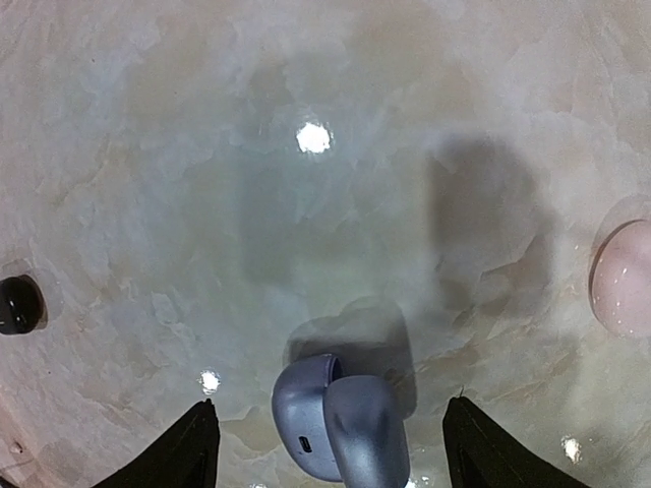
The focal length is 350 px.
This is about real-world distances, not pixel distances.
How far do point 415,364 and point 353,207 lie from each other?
0.229 ft

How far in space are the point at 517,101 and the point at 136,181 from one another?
16.3 cm

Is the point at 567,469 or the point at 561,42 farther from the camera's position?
the point at 567,469

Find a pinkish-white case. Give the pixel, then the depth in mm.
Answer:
(623, 280), 103 mm

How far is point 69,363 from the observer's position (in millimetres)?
182

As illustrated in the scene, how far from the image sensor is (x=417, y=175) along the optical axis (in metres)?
0.120

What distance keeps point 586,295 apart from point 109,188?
222mm

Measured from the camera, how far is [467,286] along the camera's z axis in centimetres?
12.5

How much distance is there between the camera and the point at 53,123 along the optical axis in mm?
145

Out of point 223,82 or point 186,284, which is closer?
point 223,82

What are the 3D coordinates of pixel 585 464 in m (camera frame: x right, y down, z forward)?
(0.148, 0.127, 0.132)

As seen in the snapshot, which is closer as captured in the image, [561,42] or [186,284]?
[561,42]

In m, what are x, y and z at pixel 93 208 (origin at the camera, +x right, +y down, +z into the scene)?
(-0.120, -0.017, 0.150)

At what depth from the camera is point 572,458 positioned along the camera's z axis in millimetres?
132

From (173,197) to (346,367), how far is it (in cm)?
10.4

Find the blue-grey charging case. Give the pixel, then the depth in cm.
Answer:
[341,432], 10.6 cm

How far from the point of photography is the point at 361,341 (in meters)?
0.138

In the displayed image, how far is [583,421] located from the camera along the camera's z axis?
0.127m

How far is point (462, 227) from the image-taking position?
0.121 meters
